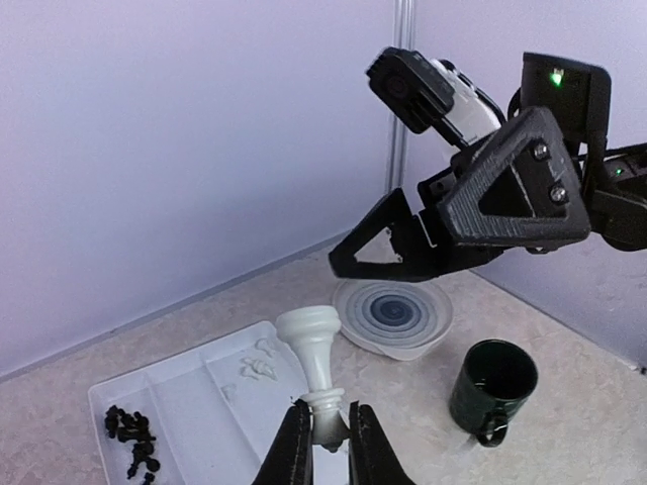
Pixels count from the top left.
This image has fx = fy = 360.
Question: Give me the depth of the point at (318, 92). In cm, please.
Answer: It's roughly 58.4 cm from the lens.

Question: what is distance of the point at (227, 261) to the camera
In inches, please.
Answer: Its depth is about 24.3 in.

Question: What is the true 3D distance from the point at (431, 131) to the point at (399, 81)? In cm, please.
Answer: Just about 56.8 cm.

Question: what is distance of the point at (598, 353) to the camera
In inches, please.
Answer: Its depth is about 17.2 in.

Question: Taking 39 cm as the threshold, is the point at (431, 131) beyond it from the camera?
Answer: yes

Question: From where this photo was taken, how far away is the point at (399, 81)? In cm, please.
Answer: About 18.6 cm from the camera.

